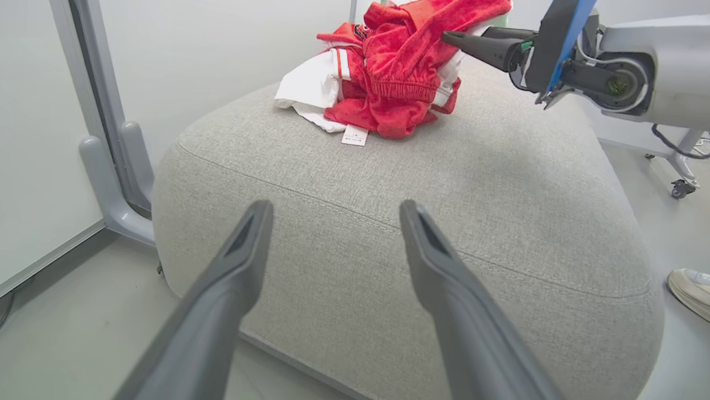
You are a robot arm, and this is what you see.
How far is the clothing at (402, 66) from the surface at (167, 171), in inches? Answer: ~11.4 in
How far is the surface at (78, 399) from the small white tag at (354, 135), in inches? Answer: ~20.6 in
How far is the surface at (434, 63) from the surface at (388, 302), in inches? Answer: ~9.5 in
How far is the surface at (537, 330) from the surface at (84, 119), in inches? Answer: ~27.1 in
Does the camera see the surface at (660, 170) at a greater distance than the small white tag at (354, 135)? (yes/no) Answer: yes
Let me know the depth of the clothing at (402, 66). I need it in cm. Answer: ~33.7 cm
